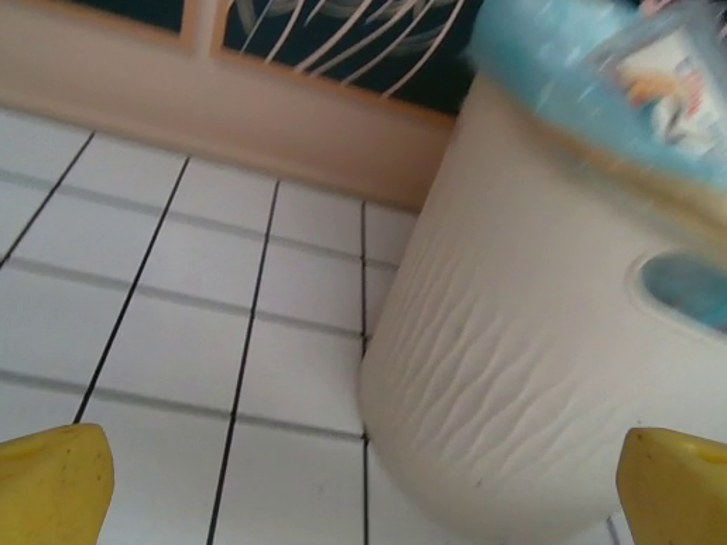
how far between the point at (260,429) and the point at (19,233)
Answer in inches. 10 in
how far between the point at (88,525) and the point at (496,172)
Answer in inches. 9 in
how far between the point at (674,40) and the point at (652,322)
Answer in inches. 5 in
How far back is the point at (496,172) relative to the point at (88,525), as seen by the camera? Answer in inches. 7 in
